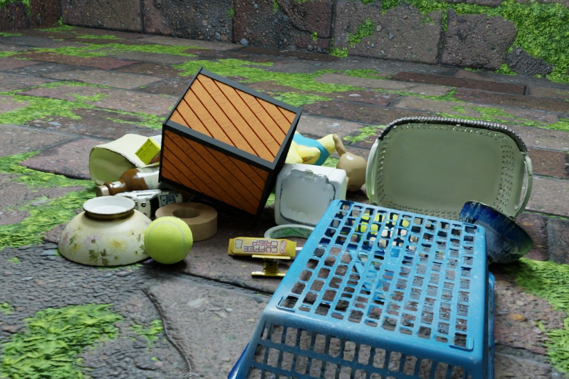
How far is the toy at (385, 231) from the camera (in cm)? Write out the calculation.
Edge pixels: (354, 229), (408, 229)
True span: about 8.1 cm
Apparent span = 408 - 354 = 54 px
Focal length: about 630 px
Depth = focal length * true span / apparent span = 630 * 8.1 / 54 = 94.5 cm
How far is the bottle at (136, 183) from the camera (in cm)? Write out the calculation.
Edge pixels: (96, 195), (169, 187)
True span: about 12.1 cm
Apparent span = sqrt((169 - 96)^2 + (195 - 187)^2) = 73 px
Depth = focal length * true span / apparent span = 630 * 12.1 / 73 = 104.4 cm
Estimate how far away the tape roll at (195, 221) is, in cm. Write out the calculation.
Edge pixels: (166, 205), (213, 235)
True span: about 8.6 cm
Apparent span = sqrt((213 - 166)^2 + (235 - 205)^2) = 56 px
Depth = focal length * true span / apparent span = 630 * 8.6 / 56 = 96.8 cm
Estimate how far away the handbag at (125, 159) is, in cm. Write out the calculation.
Edge pixels: (89, 169), (160, 142)
True span: about 13.8 cm
Apparent span = sqrt((160 - 89)^2 + (169 - 142)^2) = 76 px
Depth = focal length * true span / apparent span = 630 * 13.8 / 76 = 114.4 cm
